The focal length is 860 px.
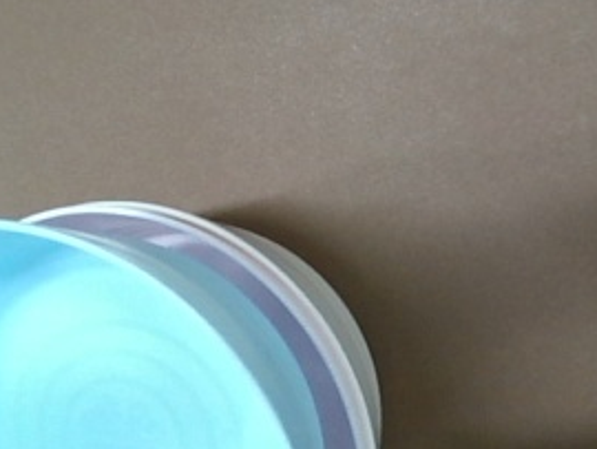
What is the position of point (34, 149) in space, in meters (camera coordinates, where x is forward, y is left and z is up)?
(0.262, 0.078, 0.022)

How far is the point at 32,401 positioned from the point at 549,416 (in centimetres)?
12.7

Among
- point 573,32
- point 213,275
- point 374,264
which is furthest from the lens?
point 374,264

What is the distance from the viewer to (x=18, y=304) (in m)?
0.20

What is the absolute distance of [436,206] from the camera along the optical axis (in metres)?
0.22

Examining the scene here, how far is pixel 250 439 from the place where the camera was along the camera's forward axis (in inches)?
7.60

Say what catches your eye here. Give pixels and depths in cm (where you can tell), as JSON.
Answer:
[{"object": "white bowl", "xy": [352, 359]}, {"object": "pink bowl", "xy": [259, 293], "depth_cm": 19.3}]

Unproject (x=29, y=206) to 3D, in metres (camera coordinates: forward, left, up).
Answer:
(0.265, 0.080, 0.005)

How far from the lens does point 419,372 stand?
22.6 centimetres

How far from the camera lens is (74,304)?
19.9cm

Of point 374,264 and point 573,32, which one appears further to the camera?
point 374,264

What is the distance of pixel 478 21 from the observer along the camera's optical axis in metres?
0.21

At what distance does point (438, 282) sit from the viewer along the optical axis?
22.2cm

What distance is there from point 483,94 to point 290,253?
6.7cm

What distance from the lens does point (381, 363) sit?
230mm

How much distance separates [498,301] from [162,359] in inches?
3.35

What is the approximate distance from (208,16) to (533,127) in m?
0.09
